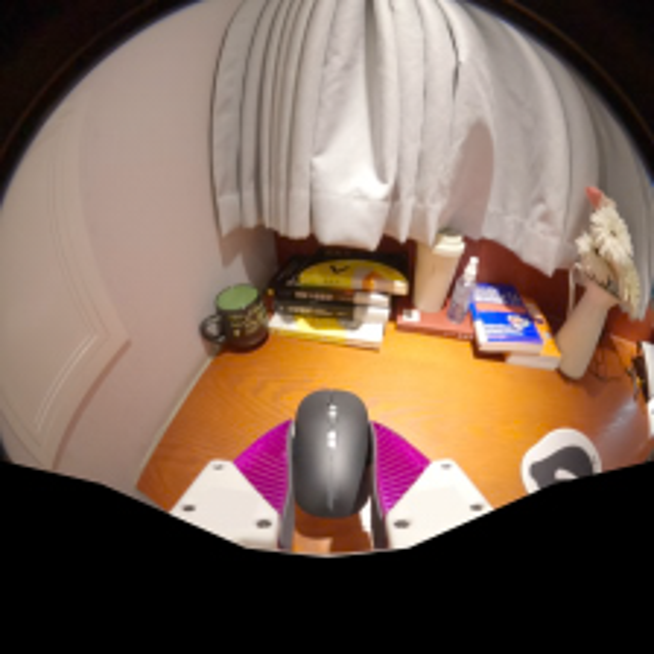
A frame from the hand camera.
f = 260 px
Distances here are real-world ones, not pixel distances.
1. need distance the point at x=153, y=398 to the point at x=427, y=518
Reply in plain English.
It comes to 38 centimetres.
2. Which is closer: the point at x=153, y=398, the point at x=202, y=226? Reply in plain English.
Closer: the point at x=153, y=398
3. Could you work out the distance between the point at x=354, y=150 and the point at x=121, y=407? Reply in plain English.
I'd say 46 centimetres.
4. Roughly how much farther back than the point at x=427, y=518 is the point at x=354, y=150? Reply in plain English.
22 centimetres.
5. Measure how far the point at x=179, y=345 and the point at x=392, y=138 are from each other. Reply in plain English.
approx 43 centimetres
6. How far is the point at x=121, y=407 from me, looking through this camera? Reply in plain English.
24 centimetres or so.
